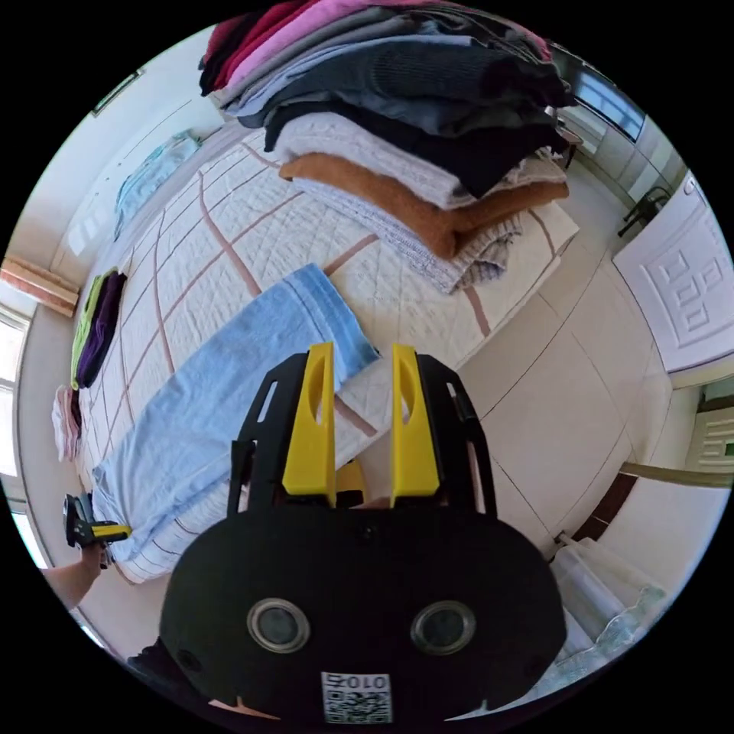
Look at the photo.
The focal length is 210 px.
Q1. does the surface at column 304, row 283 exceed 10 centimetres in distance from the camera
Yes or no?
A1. Yes.

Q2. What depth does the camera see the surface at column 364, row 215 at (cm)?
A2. 21.1 centimetres.

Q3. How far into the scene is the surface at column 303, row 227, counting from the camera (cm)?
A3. 26.1 centimetres.

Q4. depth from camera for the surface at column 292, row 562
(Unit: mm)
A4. 38 millimetres.

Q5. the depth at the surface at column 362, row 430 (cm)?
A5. 24.8 centimetres.

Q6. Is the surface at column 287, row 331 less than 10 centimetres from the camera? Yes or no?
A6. No.

